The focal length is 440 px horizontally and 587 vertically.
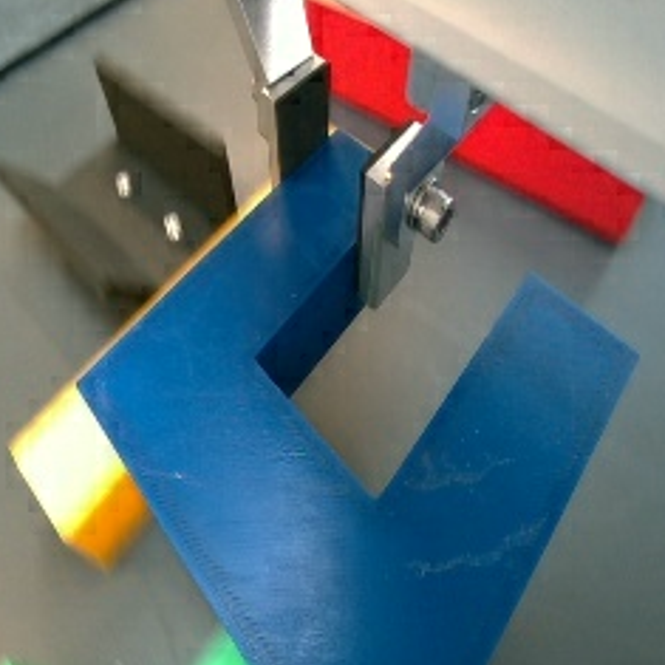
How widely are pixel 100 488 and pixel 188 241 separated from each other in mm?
130

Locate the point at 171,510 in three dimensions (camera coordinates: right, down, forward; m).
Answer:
(-0.040, 0.033, 0.107)

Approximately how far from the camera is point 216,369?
0.125 m

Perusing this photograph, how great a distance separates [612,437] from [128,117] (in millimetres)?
309

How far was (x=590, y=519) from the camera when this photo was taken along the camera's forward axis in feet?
0.634

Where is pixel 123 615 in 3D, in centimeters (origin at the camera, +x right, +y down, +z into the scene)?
(-8.6, 8.7, 17.7)

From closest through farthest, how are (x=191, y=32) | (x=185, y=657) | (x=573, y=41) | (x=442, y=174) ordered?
(x=573, y=41)
(x=185, y=657)
(x=442, y=174)
(x=191, y=32)

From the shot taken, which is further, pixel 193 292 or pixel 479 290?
pixel 479 290

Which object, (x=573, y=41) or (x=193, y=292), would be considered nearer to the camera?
(x=573, y=41)

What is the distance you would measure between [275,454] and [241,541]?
0.059ft

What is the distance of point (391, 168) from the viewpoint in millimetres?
122

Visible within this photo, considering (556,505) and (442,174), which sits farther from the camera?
(442,174)

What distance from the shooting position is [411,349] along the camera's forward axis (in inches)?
9.20

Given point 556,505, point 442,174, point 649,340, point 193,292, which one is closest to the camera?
point 556,505

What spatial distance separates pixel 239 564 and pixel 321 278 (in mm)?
66

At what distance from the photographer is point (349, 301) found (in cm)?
15.3

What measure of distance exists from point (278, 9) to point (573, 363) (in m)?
0.116

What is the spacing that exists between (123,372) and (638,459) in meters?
0.218

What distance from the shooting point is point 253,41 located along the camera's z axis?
13.2 centimetres

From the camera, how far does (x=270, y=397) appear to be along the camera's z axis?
120 mm

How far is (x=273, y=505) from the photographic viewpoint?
0.353 feet

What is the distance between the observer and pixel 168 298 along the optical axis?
0.445 ft

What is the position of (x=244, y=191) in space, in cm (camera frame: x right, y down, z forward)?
(-5.9, -7.1, 29.2)
